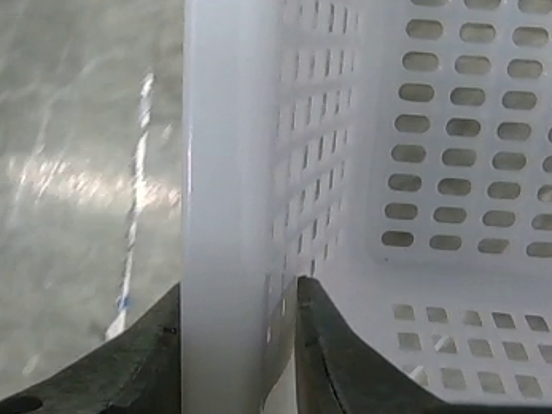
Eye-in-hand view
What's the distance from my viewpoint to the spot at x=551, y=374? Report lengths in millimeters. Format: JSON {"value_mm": 191}
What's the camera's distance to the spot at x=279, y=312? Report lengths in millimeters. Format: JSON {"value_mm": 129}
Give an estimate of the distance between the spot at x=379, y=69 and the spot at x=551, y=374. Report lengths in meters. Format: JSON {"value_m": 0.108}
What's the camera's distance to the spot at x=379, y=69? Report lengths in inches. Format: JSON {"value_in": 7.7}
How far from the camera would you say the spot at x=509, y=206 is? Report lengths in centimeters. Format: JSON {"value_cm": 20.8}
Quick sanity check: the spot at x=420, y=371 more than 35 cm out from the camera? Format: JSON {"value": false}
